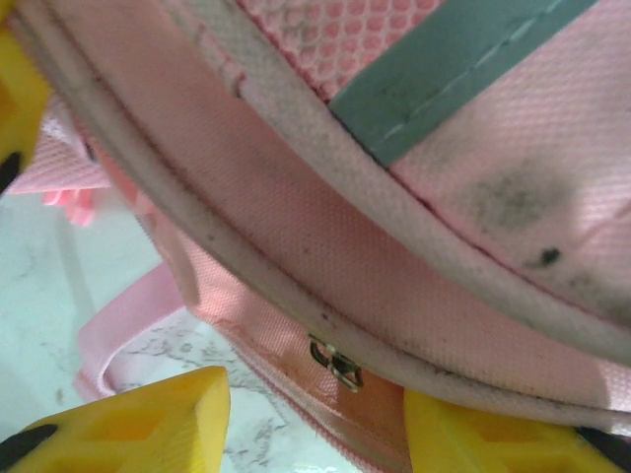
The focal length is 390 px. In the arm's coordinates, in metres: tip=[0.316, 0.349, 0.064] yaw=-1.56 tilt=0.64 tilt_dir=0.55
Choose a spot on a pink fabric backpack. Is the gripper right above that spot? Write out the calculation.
Pink fabric backpack: pixel (390, 221)
Going straight down, the gripper lands at: (367, 355)
Gap right in the image ≈ 0.025 m
Gap up in the image ≈ 0.035 m
Image right, in the arm's axes = (cos(yaw), sin(yaw)) = (cos(-1.56), sin(-1.56)) = (0.011, -1.000)
Image up, in the arm's axes = (-sin(yaw), cos(yaw)) = (1.000, 0.011)
Move = gap right · image right + gap up · image up = 0.025 · (0.011, -1.000) + 0.035 · (1.000, 0.011) = (0.035, -0.025) m
Target = tip + move = (0.316, 0.349) + (0.035, -0.025) = (0.351, 0.324) m
Distance to move = √(0.035² + (-0.025)²) = 0.043 m
Lined up (within 0.02 m)? 0.043 ≥ 0.02, so no
